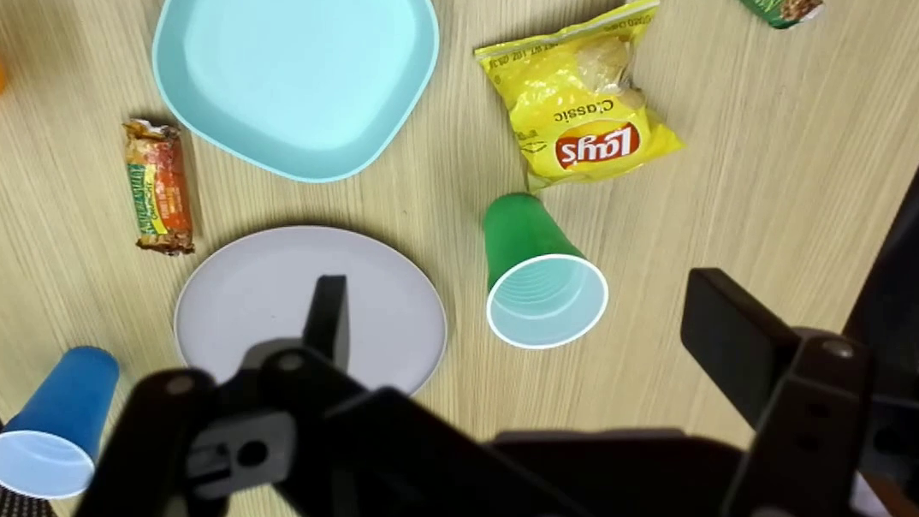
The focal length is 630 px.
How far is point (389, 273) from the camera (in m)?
0.589
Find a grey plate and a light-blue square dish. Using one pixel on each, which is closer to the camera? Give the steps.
Grey plate: at (243, 304), depth ≈ 60.2 cm
Light-blue square dish: at (296, 38), depth ≈ 47.1 cm
Compare the depths: 47.1 < 60.2
Answer: light-blue square dish
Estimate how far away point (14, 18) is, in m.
0.455
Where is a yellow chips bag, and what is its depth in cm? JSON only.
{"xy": [589, 131], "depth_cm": 47.4}
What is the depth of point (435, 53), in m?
0.453
